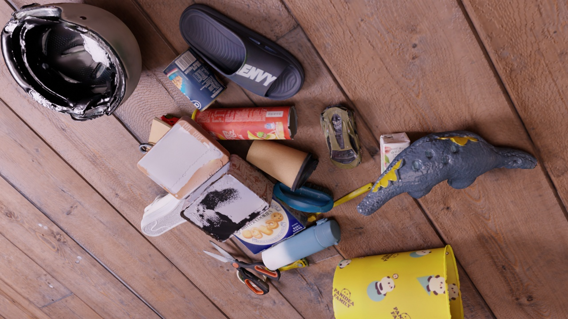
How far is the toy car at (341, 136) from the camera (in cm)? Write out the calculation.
Edge pixels: (334, 105), (347, 168)
Physical size across the view ~ 13.4 cm
Size in the image = sqrt((347 - 334)**2 + (168 - 105)**2) = 64 px
Focal length ~ 410 px
Distance from the camera = focal length * physical size / size in the image = 410 * 13.4 / 64 = 85.8 cm
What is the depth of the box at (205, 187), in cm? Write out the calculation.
Edge pixels: (146, 175), (264, 175)
Physical size across the view ~ 25.4 cm
Size in the image = 264 - 146 = 118 px
Distance from the camera = focal length * physical size / size in the image = 410 * 25.4 / 118 = 88.3 cm
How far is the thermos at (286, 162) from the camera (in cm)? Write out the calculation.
Edge pixels: (253, 140), (309, 176)
Physical size across the view ~ 14.5 cm
Size in the image = sqrt((309 - 253)**2 + (176 - 140)**2) = 67 px
Distance from the camera = focal length * physical size / size in the image = 410 * 14.5 / 67 = 88.7 cm
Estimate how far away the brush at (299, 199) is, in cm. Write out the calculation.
Edge pixels: (273, 189), (333, 206)
Physical size across the view ~ 14.1 cm
Size in the image = sqrt((333 - 273)**2 + (206 - 189)**2) = 62 px
Distance from the camera = focal length * physical size / size in the image = 410 * 14.1 / 62 = 93.2 cm
